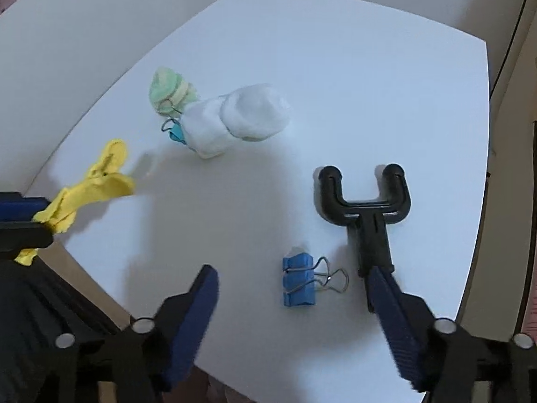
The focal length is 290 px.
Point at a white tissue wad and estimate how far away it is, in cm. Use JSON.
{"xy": [240, 120], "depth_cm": 16.2}
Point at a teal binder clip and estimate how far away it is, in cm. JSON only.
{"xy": [177, 134], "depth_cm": 18.9}
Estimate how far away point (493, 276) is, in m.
0.39
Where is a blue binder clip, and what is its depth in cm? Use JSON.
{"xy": [299, 286], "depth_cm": 13.5}
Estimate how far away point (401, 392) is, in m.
0.11
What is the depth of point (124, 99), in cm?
23.2
